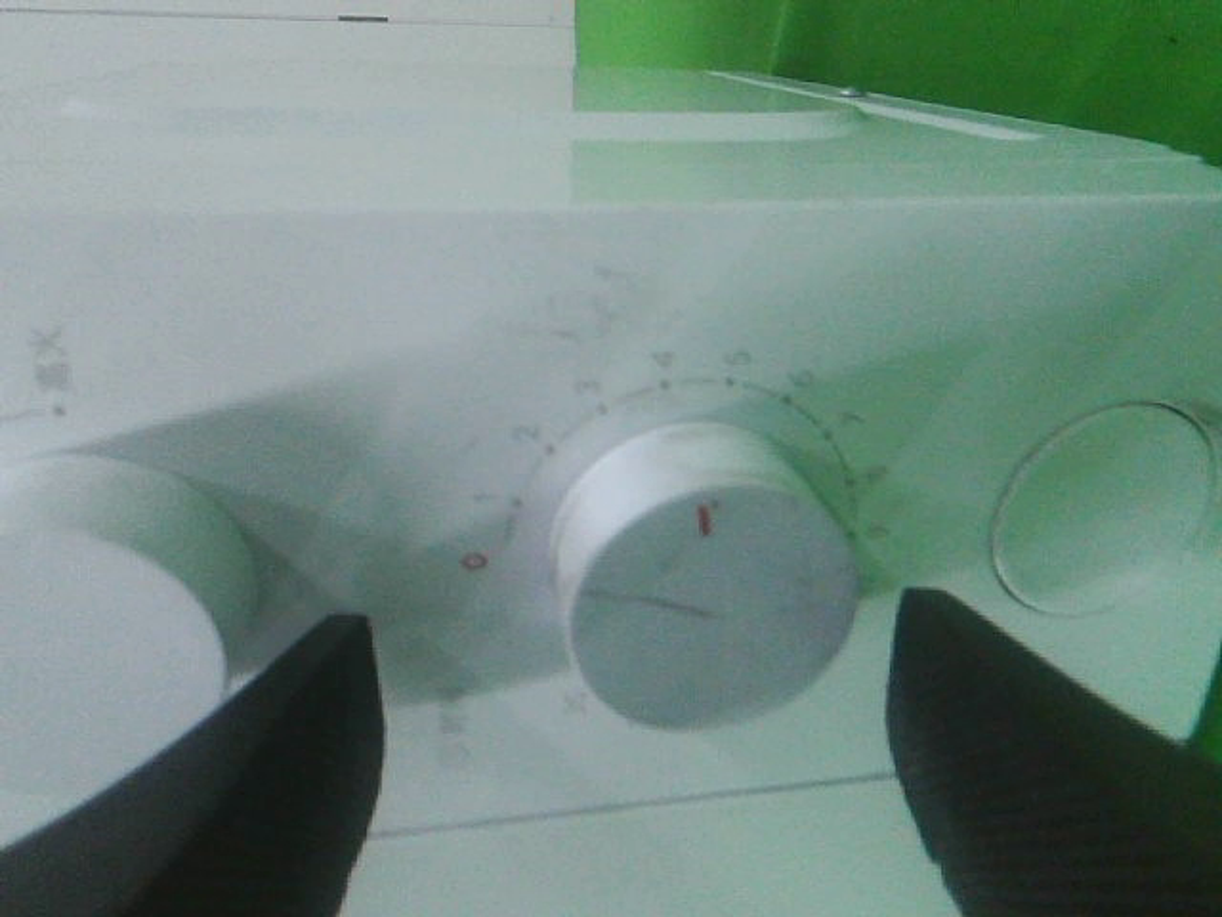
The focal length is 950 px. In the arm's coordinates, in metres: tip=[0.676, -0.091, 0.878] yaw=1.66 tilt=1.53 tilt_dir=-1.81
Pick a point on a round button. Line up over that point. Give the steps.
Round button: pixel (1106, 505)
Spot straight below the gripper: (649, 671)
Offset right in the picture ≈ -0.006 m (as if seen from straight overhead; perspective puts the point's pixel right of the landing spot)
Offset up in the picture ≈ 0.021 m
Picture right, in the arm's axes = (cos(yaw), sin(yaw)) = (cos(1.66), sin(1.66)) = (-0.089, 0.996)
Picture up, in the arm's axes = (-sin(yaw), cos(yaw)) = (-0.996, -0.089)
Move = offset right × picture right + offset up × picture up = -0.006 × (-0.089, 0.996) + 0.021 × (-0.996, -0.089) = (-0.020, -0.008) m
New position = tip + move = (0.676, -0.091) + (-0.020, -0.008) = (0.656, -0.099) m
Distance to move = √((-0.020)² + (-0.008)²) = 0.022 m
Lined up already (within 0.02 m)? 0.022 ≥ 0.02, so no
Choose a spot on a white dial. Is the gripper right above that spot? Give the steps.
White dial: pixel (705, 575)
Spot straight below the gripper: (649, 671)
Offset right in the picture ≈ 0.010 m
Offset up in the picture ≈ 0.014 m
Picture right, in the arm's axes = (cos(yaw), sin(yaw)) = (cos(1.66), sin(1.66)) = (-0.089, 0.996)
Picture up, in the arm's axes = (-sin(yaw), cos(yaw)) = (-0.996, -0.089)
Move = offset right × picture right + offset up × picture up = 0.010 × (-0.089, 0.996) + 0.014 × (-0.996, -0.089) = (-0.015, 0.009) m
New position = tip + move = (0.676, -0.091) + (-0.015, 0.009) = (0.661, -0.082) m
Distance to move = √((-0.015)² + 0.009²) = 0.017 m
Lined up (within 0.02 m)? 0.017 < 0.02, so yes
